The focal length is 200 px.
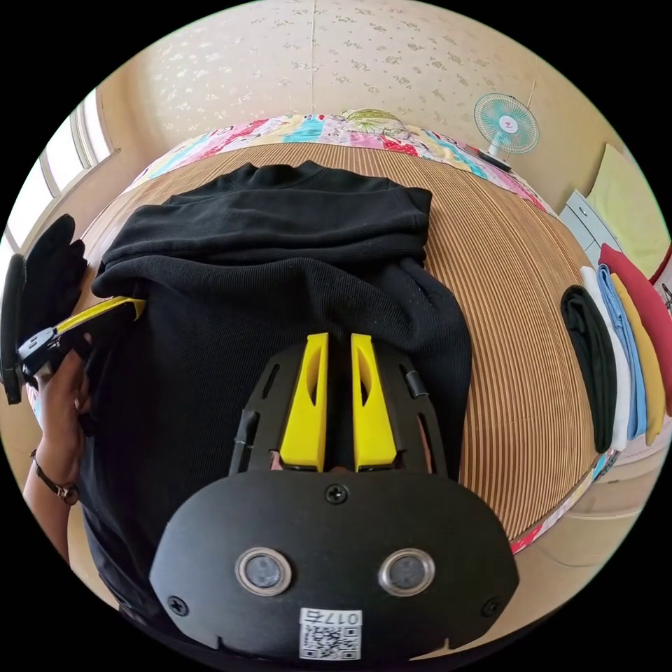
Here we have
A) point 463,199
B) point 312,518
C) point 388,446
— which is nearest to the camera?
point 312,518

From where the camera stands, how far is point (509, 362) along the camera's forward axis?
17.6 centimetres

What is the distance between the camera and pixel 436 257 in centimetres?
23.0

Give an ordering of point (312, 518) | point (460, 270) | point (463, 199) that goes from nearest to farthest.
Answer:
point (312, 518)
point (460, 270)
point (463, 199)

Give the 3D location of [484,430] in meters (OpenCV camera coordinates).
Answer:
(0.143, 0.084, 0.148)

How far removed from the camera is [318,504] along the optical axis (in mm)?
43

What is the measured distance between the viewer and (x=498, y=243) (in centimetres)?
26.5

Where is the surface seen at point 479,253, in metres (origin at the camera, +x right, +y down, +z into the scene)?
(0.226, -0.143, 0.244)

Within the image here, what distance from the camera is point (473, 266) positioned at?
22.9 cm

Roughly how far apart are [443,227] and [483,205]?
242 mm

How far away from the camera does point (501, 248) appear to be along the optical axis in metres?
0.26

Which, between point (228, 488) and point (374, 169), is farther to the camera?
point (374, 169)

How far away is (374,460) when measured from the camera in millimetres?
60

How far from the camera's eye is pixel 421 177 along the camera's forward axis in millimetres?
351

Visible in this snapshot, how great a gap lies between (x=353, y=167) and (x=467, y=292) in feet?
1.25

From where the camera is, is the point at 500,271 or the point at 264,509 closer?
the point at 264,509

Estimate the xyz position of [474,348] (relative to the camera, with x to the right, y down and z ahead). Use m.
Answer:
(0.149, 0.005, 0.182)

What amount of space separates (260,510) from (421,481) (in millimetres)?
47

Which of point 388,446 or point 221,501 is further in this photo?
point 388,446

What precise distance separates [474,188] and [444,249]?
420mm

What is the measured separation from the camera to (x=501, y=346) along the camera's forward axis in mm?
183

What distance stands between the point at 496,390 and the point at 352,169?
49.1 centimetres

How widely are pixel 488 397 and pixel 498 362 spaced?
4.5 centimetres
